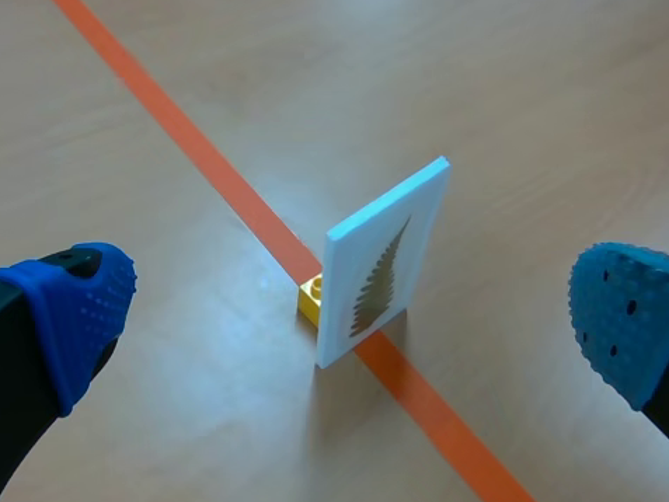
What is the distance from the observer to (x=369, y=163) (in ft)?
1.184

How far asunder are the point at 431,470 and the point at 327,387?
60mm

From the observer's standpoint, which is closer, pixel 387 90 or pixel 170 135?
pixel 170 135

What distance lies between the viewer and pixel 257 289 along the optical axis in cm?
29.8

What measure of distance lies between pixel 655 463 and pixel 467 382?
0.094m

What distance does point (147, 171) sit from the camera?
0.335 meters

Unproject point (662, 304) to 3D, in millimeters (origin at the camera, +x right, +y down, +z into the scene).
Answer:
(51, 8, 87)

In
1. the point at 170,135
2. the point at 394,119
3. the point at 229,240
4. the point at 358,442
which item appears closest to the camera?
the point at 358,442

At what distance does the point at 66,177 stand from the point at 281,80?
163mm

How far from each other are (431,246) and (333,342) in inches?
3.95

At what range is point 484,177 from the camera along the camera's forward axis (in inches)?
14.41

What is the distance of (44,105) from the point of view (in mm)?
356

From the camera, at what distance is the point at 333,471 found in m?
0.249

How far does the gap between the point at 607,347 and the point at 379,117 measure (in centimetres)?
30.9

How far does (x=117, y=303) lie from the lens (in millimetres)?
99

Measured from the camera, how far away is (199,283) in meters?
0.295

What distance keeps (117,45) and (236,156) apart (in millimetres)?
145

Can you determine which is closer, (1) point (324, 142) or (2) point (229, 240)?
(2) point (229, 240)

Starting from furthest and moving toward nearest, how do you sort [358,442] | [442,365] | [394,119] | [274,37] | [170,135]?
[274,37], [394,119], [170,135], [442,365], [358,442]

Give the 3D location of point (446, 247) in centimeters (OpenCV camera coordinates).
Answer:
(6.6, -0.2, 32.9)

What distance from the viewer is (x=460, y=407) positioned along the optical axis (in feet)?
0.900

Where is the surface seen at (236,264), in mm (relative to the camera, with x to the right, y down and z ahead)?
(-55, 7, 305)

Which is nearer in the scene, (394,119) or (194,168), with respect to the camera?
(194,168)
